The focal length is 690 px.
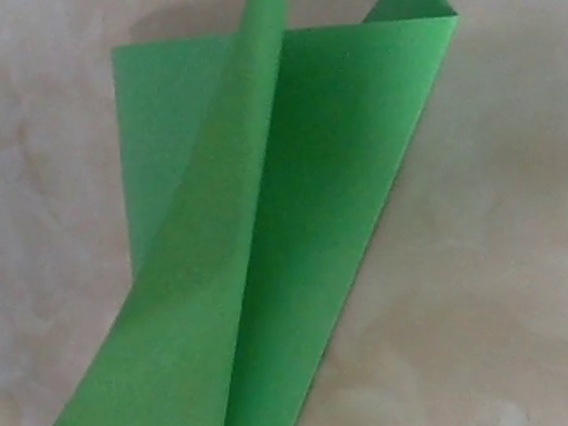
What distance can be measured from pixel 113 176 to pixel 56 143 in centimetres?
2.7

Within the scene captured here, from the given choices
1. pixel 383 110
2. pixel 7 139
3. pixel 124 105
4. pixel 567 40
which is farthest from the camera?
pixel 7 139

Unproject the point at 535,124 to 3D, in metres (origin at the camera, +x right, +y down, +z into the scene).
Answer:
(0.039, -0.014, 0.104)

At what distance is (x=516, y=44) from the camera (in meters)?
0.105

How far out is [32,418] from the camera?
0.763 feet

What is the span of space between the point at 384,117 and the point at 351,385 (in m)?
0.054

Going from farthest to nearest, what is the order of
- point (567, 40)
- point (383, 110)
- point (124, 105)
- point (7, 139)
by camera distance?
point (7, 139), point (124, 105), point (383, 110), point (567, 40)

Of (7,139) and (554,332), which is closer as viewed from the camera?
(554,332)

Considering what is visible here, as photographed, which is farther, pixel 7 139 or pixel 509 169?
pixel 7 139

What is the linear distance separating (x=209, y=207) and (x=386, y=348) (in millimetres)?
43

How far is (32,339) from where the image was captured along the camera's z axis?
0.733 feet

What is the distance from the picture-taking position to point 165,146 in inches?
6.23

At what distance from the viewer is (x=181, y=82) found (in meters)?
0.152

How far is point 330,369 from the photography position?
0.455ft

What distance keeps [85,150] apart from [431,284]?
107 millimetres

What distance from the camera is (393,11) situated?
118 millimetres

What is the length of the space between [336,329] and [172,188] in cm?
5.1

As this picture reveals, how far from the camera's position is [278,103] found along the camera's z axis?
0.432ft

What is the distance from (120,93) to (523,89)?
9.9 centimetres

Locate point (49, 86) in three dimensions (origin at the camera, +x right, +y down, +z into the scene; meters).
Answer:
(-0.064, -0.034, 0.193)

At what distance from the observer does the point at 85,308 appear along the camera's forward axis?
0.652 ft

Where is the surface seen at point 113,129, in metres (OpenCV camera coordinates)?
(-0.043, -0.021, 0.176)
